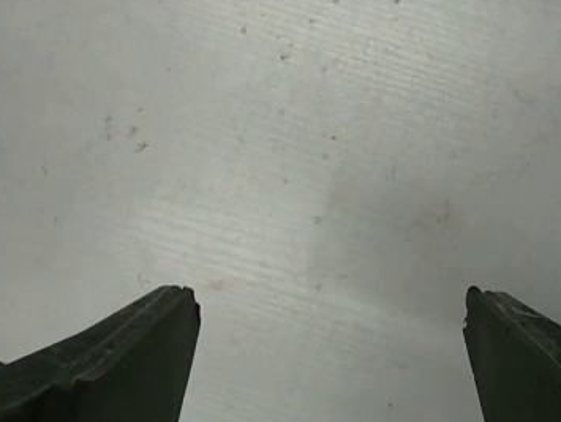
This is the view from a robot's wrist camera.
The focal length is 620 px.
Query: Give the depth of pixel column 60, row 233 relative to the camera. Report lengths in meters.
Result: Around 0.28 meters.
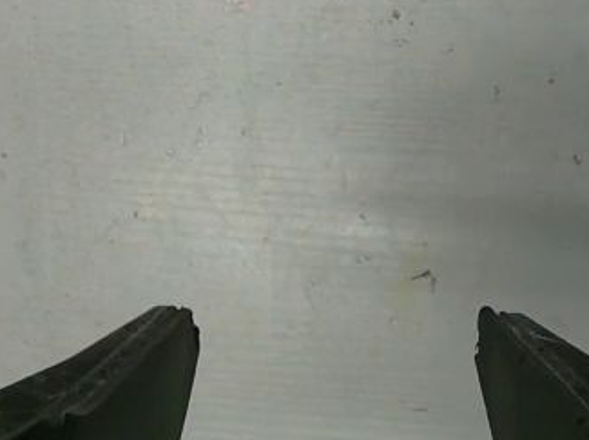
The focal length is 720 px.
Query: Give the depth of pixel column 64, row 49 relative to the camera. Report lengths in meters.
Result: Around 0.24 meters.
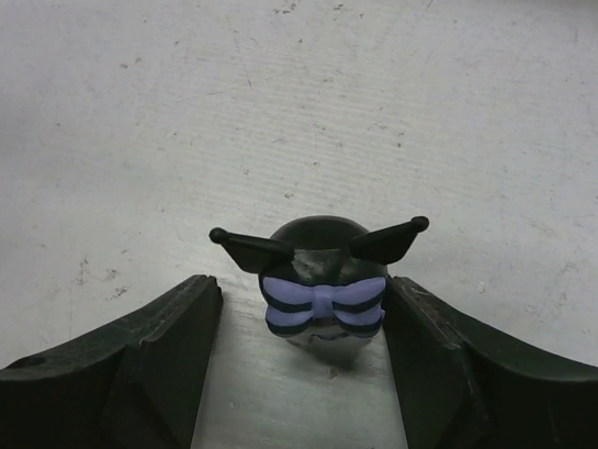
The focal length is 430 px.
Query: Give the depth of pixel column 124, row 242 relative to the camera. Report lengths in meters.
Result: Around 0.16 meters.
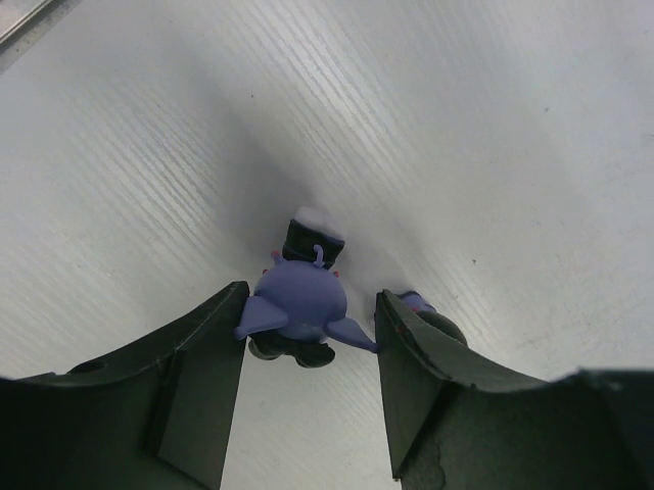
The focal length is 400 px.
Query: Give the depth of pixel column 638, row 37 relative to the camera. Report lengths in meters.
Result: Around 0.17 meters.
